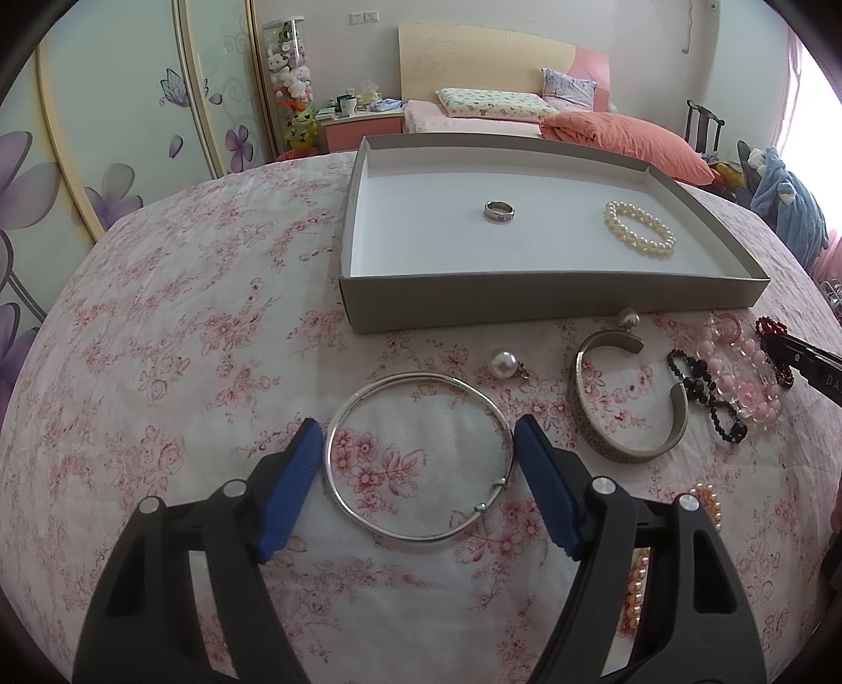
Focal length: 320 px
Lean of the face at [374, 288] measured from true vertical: 2 deg
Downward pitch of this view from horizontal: 52 deg
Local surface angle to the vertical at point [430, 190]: 88 deg
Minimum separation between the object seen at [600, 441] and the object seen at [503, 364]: 0.7 inches
